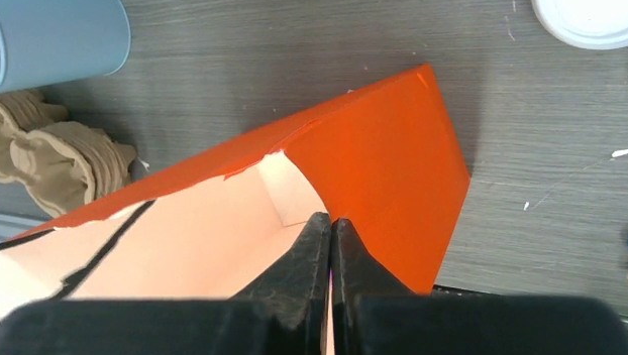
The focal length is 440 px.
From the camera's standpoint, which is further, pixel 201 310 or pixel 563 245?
pixel 563 245

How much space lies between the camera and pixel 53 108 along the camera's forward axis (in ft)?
1.77

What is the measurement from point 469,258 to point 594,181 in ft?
0.43

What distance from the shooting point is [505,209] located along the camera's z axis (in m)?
0.38

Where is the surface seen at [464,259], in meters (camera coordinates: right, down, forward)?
(0.146, 0.080, 0.415)

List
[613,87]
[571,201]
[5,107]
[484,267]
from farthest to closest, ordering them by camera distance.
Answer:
[5,107], [484,267], [571,201], [613,87]

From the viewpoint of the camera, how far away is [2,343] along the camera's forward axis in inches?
1.32

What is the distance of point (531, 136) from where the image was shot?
35.2 cm

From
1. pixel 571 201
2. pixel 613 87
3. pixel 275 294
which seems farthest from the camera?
pixel 571 201

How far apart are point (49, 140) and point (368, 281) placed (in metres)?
0.48

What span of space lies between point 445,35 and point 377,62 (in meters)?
0.06

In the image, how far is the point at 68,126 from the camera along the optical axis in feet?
1.60

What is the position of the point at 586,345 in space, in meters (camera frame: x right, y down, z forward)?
(0.020, 0.012, 0.031)

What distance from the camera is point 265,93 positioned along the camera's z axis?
0.44 meters

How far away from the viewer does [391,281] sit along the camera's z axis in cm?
8.6

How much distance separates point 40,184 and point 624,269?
60.6cm

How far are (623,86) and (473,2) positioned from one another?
130 millimetres

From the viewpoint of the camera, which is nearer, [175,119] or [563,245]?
[563,245]

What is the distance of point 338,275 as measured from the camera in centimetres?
9.2

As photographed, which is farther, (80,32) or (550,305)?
(80,32)

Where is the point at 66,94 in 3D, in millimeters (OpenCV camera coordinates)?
(-305, -103, 552)

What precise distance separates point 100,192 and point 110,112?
110 mm

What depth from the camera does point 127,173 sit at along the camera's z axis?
55.2cm
